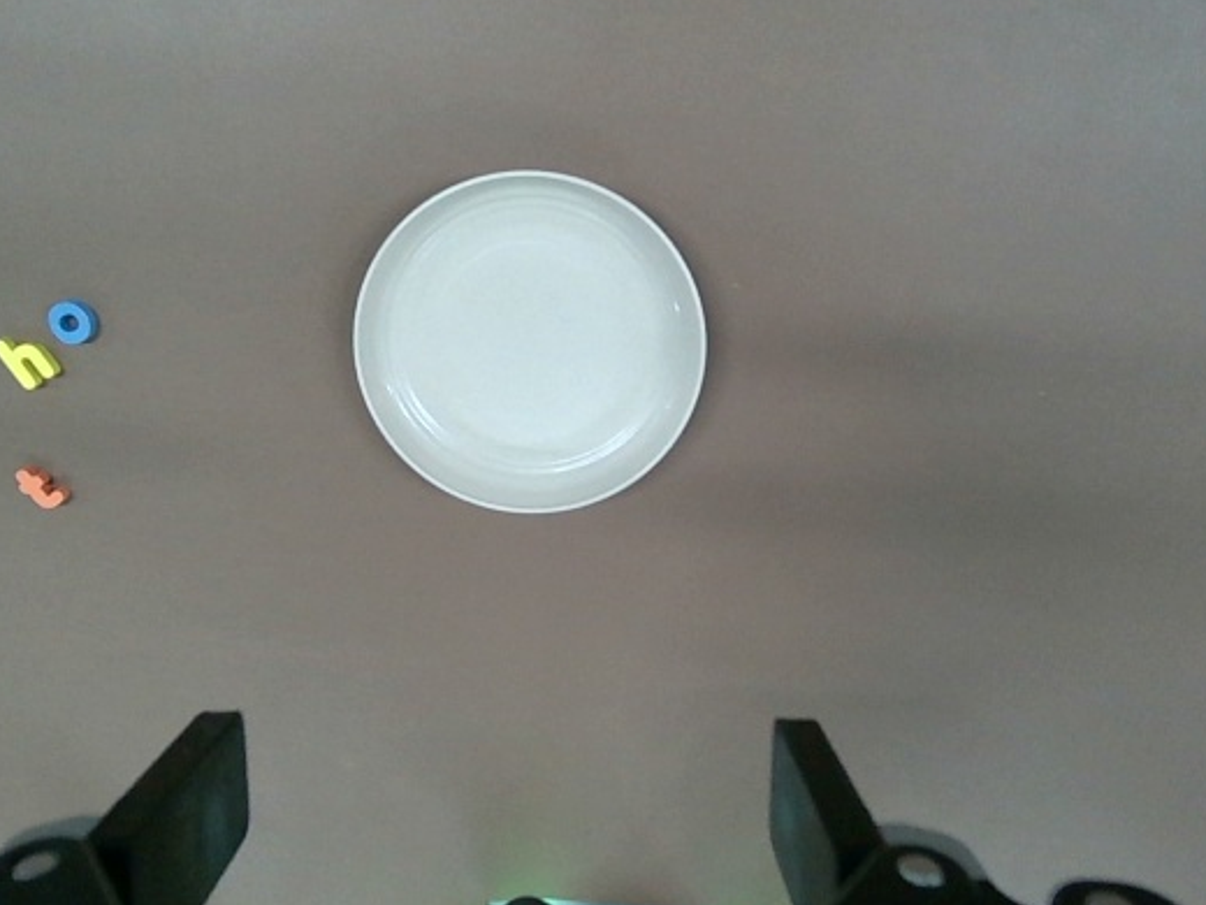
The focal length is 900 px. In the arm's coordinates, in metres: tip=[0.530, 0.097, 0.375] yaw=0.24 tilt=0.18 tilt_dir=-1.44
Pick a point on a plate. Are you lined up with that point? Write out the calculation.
Plate: at (527, 316)
Spot straight below the gripper: (563, 325)
Offset right in the picture ≈ -0.021 m
Offset up in the picture ≈ 0.006 m
Picture right, in the arm's axes = (cos(yaw), sin(yaw)) = (cos(0.24), sin(0.24)) = (0.971, 0.238)
Picture up, in the arm's axes = (-sin(yaw), cos(yaw)) = (-0.238, 0.971)
Move = offset right × picture right + offset up × picture up = -0.021 × (0.971, 0.238) + 0.006 × (-0.238, 0.971) = (-0.022, 0.001) m
Goal = tip + move = (0.530, 0.097) + (-0.022, 0.001) = (0.508, 0.098) m
Distance to move = √((-0.022)² + 0.001²) = 0.022 m
Lined up (within 0.02 m)? 0.022 ≥ 0.02, so no
